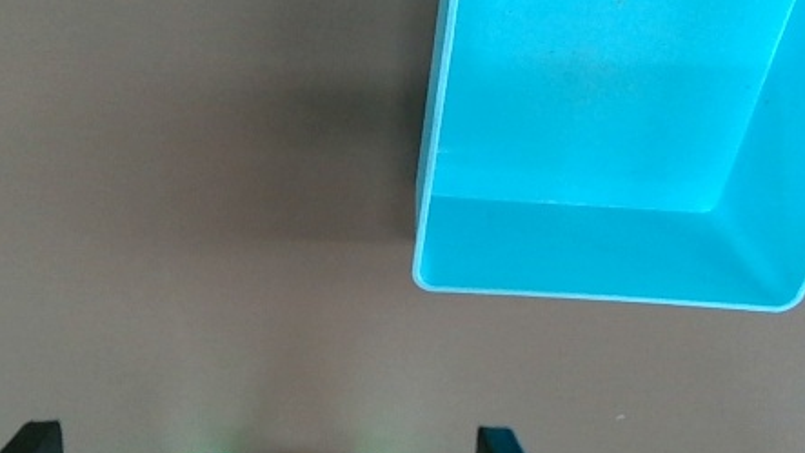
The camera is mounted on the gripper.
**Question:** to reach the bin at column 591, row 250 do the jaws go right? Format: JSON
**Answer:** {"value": true}

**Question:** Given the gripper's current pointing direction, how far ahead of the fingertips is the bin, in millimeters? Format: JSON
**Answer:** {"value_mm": 302}

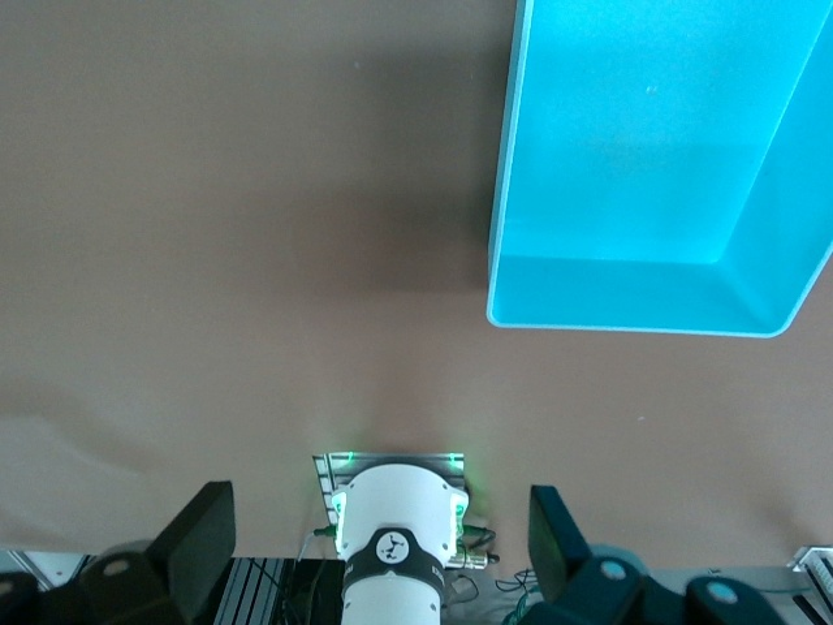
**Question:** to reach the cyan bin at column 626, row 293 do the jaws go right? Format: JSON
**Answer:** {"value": true}

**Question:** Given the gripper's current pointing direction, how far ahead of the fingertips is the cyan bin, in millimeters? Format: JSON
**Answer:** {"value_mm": 275}

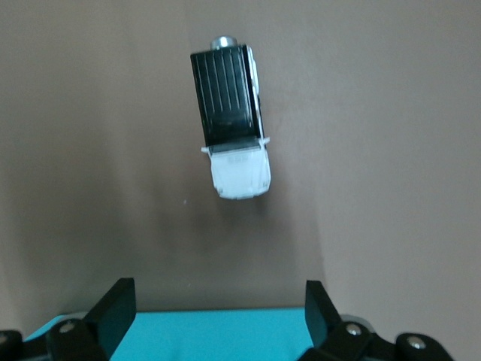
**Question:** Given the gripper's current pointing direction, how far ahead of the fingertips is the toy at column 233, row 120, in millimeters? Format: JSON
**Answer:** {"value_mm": 71}

